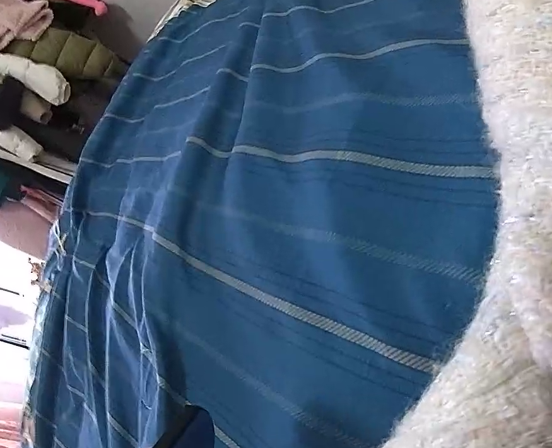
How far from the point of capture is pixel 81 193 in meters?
0.42

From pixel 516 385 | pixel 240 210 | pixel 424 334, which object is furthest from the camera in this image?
pixel 240 210

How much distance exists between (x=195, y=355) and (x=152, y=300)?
4.7 cm

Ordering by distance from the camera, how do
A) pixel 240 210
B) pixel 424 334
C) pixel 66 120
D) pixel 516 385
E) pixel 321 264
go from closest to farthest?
pixel 516 385 < pixel 424 334 < pixel 321 264 < pixel 240 210 < pixel 66 120

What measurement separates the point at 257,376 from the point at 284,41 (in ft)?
0.65

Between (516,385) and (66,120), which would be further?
(66,120)

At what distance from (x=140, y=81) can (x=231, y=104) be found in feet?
0.86

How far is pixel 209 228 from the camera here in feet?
0.64

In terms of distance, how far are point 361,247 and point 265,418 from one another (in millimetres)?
71

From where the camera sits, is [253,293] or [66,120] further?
[66,120]

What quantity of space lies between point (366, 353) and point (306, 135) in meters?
0.10

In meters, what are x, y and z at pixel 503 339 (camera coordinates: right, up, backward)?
(0.040, -0.020, -0.057)

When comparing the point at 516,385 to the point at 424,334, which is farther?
the point at 424,334

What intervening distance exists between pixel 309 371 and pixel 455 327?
0.170 feet

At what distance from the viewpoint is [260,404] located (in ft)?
0.43

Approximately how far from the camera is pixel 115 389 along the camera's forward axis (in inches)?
8.44

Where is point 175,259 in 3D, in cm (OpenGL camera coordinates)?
(-5.4, -1.7, -20.1)

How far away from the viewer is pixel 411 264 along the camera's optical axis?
11.2 centimetres

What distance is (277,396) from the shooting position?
12.7 centimetres

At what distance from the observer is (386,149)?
0.14 metres

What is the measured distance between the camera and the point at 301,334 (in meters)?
0.13

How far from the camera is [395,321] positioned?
108 millimetres

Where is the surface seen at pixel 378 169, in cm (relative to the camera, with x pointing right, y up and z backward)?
(3.6, 2.1, -13.7)
